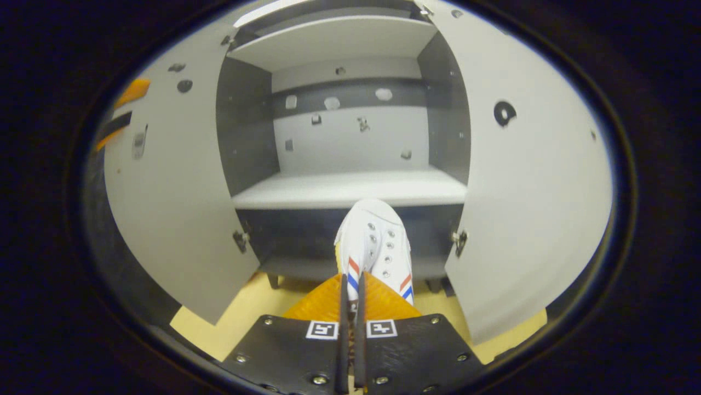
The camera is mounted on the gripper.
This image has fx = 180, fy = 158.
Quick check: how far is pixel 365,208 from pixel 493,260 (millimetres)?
206 millimetres

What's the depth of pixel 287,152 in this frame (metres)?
0.53 metres

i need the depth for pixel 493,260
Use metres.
0.18 metres

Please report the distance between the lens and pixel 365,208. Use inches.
7 inches

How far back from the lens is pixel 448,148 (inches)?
14 inches

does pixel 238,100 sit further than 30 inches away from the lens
no

